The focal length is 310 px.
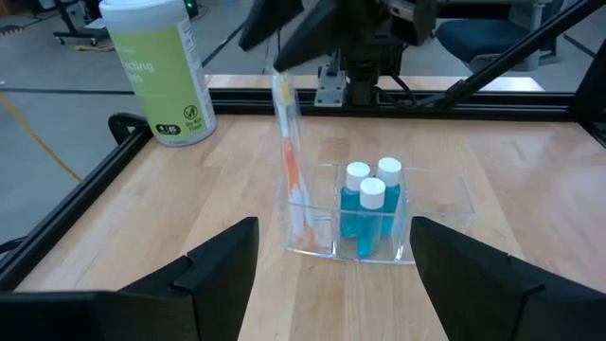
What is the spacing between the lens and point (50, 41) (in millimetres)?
3968

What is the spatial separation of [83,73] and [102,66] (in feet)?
0.64

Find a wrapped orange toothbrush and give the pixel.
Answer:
[290, 161]

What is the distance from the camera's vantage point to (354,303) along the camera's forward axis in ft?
0.95

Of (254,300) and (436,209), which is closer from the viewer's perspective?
(254,300)

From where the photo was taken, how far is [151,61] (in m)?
0.41

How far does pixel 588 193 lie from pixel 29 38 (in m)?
5.86

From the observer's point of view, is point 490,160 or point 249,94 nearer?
point 490,160

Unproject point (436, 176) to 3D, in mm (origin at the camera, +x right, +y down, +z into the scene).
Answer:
(178, 4, 417)

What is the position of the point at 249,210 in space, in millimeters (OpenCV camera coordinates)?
(-71, 47, 387)

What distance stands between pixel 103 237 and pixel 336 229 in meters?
0.28

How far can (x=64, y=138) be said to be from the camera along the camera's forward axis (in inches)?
85.41

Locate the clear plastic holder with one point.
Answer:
(351, 220)

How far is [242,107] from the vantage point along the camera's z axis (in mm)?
565

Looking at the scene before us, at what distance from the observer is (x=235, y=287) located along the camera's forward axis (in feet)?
0.27

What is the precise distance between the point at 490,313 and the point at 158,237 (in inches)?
14.51

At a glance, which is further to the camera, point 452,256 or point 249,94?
point 249,94

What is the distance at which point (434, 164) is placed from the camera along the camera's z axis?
1.430 feet

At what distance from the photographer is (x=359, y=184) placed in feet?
0.94
